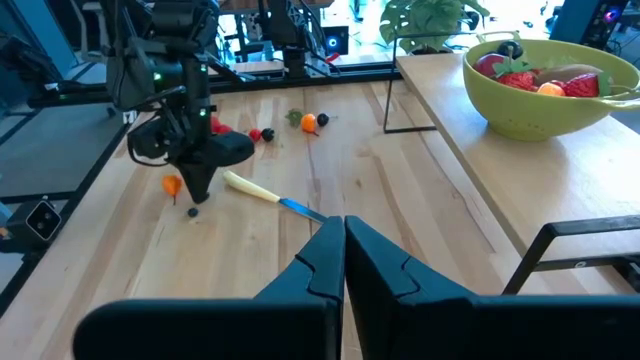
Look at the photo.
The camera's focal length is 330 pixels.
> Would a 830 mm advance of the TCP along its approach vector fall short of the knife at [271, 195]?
no
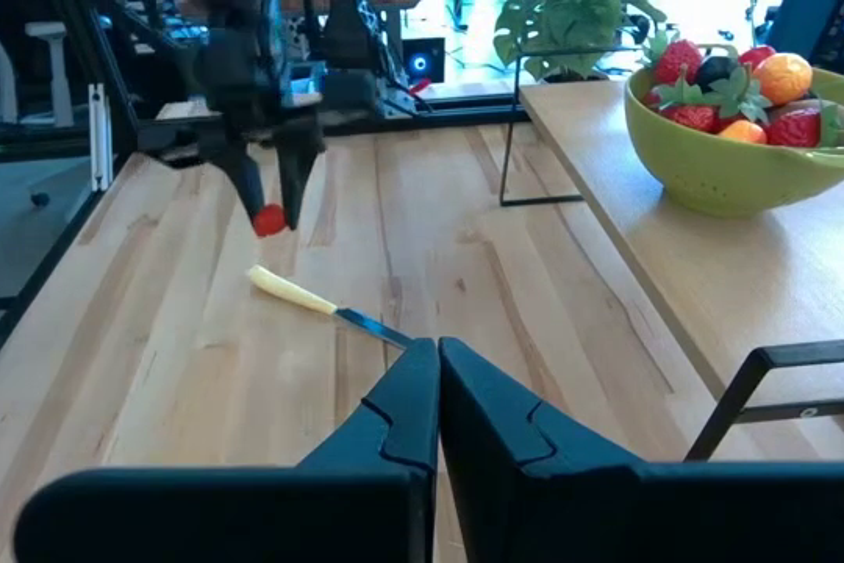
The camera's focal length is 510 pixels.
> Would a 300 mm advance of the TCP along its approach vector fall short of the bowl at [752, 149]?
no
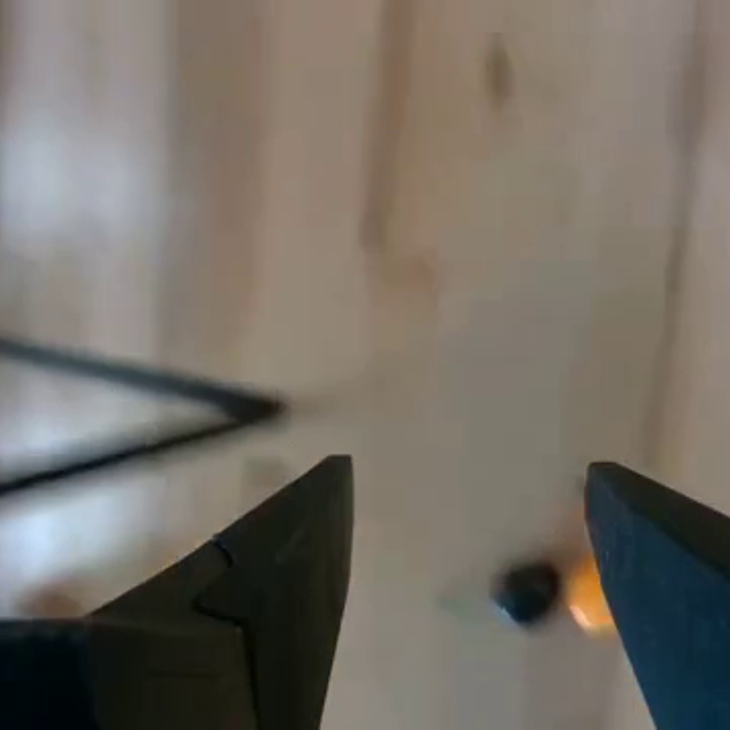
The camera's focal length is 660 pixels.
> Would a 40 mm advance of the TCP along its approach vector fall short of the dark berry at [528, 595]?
yes
